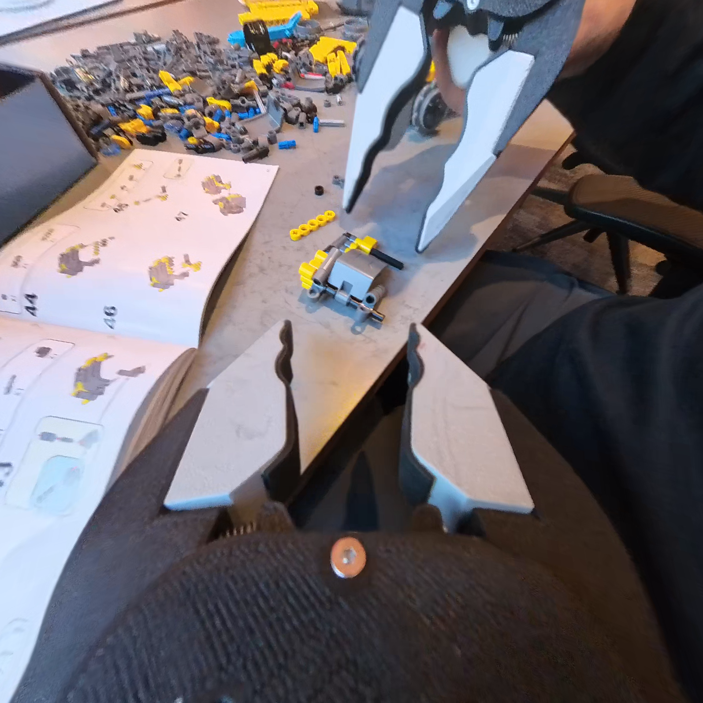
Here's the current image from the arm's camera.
camera to the spot at pixel x=458, y=395 longer than camera to the spot at pixel x=309, y=103?
A) Yes
B) No
Answer:
B) No
Depth reading at the spot at pixel x=13, y=312?
A) 16.8 cm
B) 29.6 cm
C) 52.1 cm
Answer:
A) 16.8 cm
I'd like the distance from the camera to the spot at pixel x=699, y=219.
A) 15.9 cm
B) 29.4 cm
Answer:
B) 29.4 cm
Estimate the distance from the camera to the spot at pixel x=152, y=7.
A) 76.6 cm
B) 42.4 cm
Answer:
B) 42.4 cm
Depth of the spot at pixel x=105, y=37 from the viewer?
A) 19.2 cm
B) 36.6 cm
Answer:
B) 36.6 cm
